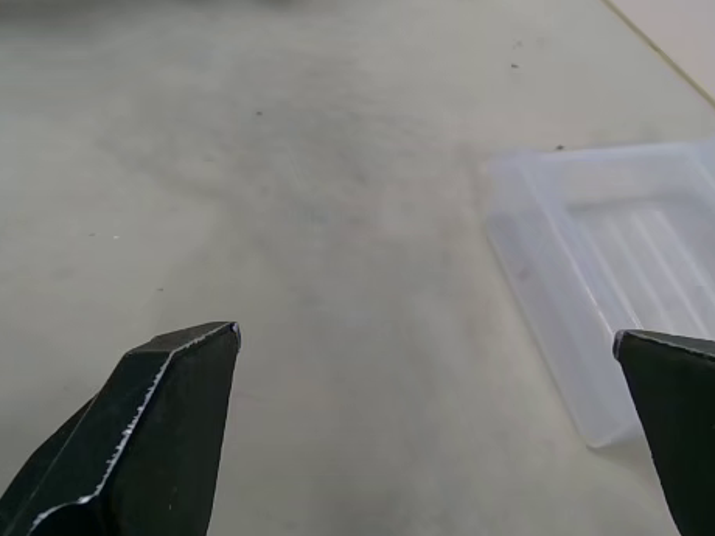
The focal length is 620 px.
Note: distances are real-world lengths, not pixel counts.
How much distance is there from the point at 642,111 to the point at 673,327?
121 millimetres

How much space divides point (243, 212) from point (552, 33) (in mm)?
198

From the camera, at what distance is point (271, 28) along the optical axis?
0.860 ft

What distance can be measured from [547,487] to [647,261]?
10.4 centimetres

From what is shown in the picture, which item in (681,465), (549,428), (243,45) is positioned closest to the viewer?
(681,465)

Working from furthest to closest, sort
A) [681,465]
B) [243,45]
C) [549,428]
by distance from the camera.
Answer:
[243,45]
[549,428]
[681,465]

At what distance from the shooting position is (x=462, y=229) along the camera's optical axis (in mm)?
220

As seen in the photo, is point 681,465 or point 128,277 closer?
point 681,465

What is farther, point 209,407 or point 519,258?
point 519,258

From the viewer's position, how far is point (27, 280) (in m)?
0.175

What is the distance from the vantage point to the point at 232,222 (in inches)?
7.93

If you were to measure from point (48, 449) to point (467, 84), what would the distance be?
0.241 m

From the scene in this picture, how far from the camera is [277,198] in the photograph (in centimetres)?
21.1

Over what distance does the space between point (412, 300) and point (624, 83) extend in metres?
0.181

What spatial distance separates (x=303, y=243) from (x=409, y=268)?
0.118 ft

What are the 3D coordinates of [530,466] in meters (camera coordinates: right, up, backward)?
(0.050, -0.057, -0.171)

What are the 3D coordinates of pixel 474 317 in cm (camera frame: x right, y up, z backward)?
(3.9, -1.6, -19.9)

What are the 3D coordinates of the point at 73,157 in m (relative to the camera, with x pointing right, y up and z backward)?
(-0.092, 0.036, -0.203)

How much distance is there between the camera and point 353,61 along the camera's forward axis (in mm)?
260

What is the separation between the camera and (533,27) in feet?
1.009

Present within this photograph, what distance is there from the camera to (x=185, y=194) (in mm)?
204

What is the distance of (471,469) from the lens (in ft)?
0.548

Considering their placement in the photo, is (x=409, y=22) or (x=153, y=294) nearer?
(x=153, y=294)
